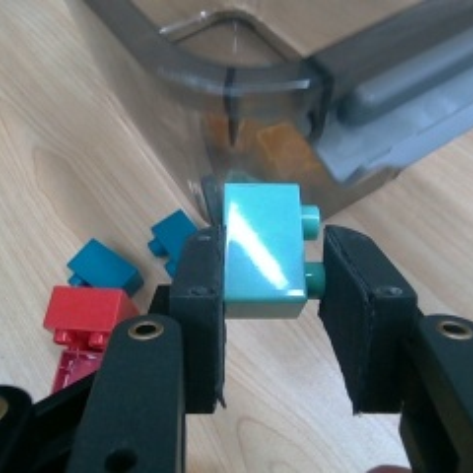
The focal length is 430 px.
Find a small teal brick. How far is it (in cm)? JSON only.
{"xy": [103, 270], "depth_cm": 20.7}
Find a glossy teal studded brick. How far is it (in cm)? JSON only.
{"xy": [270, 282], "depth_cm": 9.0}
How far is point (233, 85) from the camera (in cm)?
10.5
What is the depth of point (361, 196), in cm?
23.5
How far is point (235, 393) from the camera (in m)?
0.191
